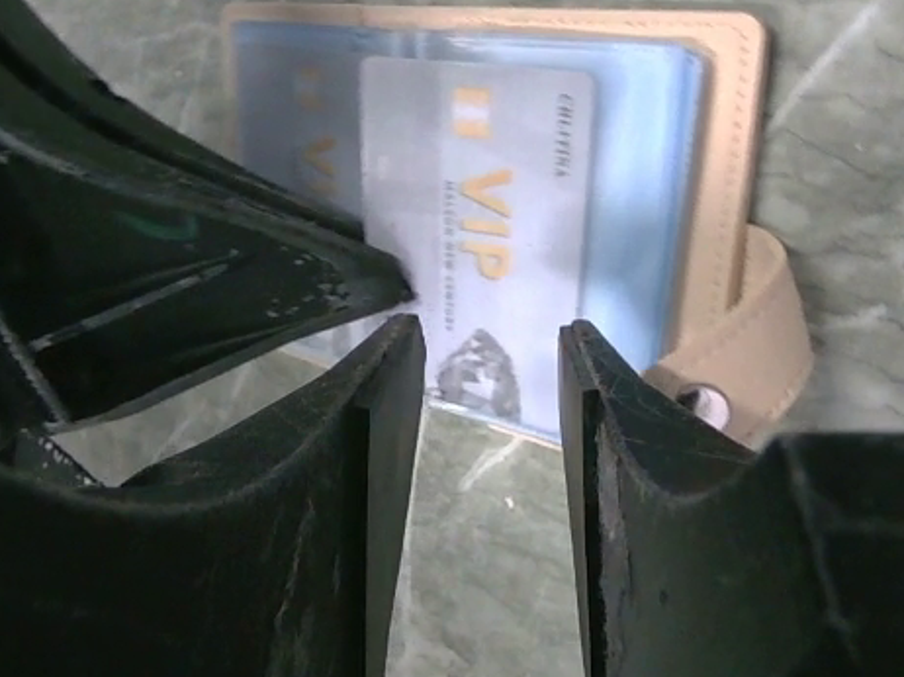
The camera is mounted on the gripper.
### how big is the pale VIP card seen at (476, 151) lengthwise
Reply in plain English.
Tip to tip, the pale VIP card seen at (476, 151) measures about 8 centimetres.

